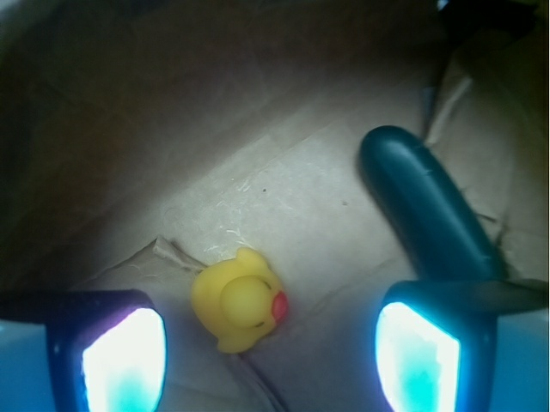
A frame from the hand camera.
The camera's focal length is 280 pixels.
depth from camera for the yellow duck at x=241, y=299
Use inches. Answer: 3.9
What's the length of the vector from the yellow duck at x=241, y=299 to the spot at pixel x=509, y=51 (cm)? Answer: 14.6
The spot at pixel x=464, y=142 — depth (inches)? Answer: 4.5
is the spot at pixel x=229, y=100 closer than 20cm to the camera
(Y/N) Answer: Y
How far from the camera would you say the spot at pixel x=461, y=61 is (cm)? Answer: 11.4
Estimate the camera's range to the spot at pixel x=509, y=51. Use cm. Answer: 10.3
